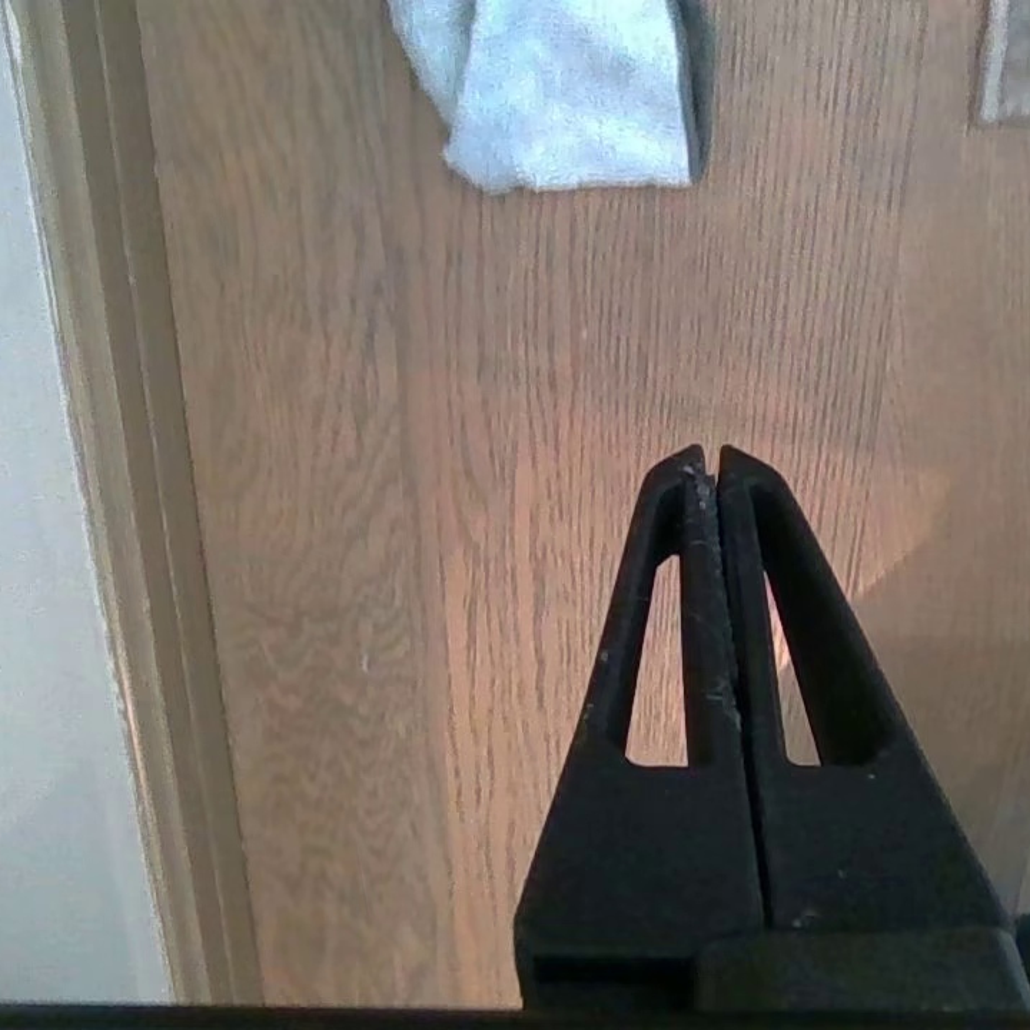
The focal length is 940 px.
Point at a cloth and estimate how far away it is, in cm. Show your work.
Location: (558, 99)
Endpoints: (428, 97), (694, 97)
Apparent size = 694 − 428 = 266 px
Real size ≈ 11.9 cm
Depth = focal length × real size / apparent size = 940 × 11.9 / 266 = 42.1 cm
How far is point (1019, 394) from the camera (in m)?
0.486
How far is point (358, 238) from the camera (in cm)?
46.8
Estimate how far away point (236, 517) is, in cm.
52.0
